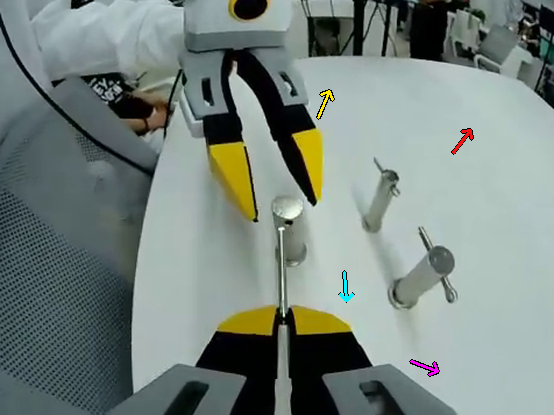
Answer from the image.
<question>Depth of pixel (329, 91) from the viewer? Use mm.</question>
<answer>364</answer>
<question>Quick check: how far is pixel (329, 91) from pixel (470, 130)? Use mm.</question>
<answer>245</answer>
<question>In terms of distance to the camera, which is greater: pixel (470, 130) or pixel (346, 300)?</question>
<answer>pixel (470, 130)</answer>
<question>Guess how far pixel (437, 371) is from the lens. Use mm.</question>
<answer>124</answer>
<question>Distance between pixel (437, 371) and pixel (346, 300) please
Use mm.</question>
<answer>98</answer>
